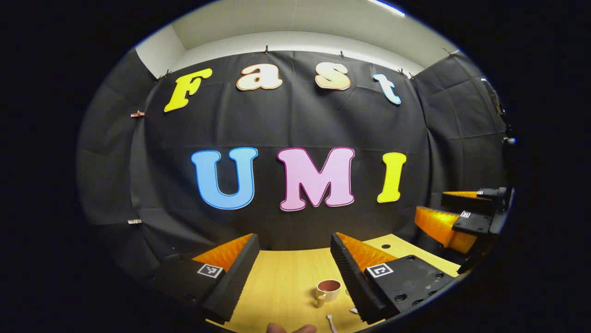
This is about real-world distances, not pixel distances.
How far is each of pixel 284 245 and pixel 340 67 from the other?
46.30 inches

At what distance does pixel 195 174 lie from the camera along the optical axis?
61.6cm

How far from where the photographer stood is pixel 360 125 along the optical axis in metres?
0.664

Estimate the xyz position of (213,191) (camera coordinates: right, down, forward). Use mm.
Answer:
(-396, 112, 628)

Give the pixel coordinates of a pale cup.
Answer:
(328, 291)

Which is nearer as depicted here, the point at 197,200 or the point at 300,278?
the point at 300,278

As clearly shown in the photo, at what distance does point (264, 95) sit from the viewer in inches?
24.68

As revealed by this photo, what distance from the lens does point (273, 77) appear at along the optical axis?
611mm

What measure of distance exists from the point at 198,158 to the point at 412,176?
1163 millimetres

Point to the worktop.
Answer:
[281, 286]

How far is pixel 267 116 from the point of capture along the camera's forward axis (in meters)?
0.634

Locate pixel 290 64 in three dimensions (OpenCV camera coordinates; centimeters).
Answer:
(-2.6, -67.4, 62.2)

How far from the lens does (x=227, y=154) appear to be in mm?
627

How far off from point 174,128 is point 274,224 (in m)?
0.819

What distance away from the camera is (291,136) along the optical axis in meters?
0.647

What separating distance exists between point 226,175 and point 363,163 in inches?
25.79

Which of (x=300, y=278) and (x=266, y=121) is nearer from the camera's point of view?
(x=300, y=278)

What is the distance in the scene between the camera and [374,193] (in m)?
0.678

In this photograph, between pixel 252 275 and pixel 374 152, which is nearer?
pixel 252 275
